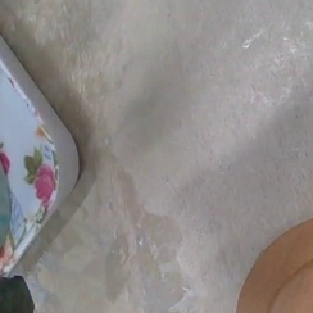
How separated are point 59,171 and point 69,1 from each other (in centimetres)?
6.2

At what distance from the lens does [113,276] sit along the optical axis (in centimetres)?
21.6

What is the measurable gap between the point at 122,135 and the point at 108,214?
0.105 ft

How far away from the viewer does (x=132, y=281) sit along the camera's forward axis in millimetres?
210

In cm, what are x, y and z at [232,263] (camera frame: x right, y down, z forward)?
(2.6, 3.6, 18.0)

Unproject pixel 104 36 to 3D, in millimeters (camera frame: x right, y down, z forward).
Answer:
(-18, -42, 202)

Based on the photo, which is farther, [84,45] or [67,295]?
[67,295]

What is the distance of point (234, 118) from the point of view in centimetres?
17.3

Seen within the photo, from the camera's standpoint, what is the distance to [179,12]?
181 mm

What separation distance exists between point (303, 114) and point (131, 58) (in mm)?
67

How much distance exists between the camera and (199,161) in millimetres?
183

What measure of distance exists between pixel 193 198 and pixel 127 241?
0.037 metres

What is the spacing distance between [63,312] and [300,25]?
0.156 metres

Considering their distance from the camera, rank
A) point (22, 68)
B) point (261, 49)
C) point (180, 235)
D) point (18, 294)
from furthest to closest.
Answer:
1. point (22, 68)
2. point (180, 235)
3. point (261, 49)
4. point (18, 294)

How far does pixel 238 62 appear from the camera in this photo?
170 millimetres

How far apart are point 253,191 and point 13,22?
0.406 feet

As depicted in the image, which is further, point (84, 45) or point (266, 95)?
point (84, 45)

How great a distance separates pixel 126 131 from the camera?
0.202 metres

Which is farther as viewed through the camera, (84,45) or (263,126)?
(84,45)

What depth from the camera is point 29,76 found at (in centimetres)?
22.4

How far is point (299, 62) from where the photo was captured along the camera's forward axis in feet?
0.515

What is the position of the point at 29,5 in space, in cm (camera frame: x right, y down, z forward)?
(-4.8, -5.8, 22.4)

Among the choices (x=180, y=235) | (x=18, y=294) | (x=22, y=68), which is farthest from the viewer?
(x=22, y=68)
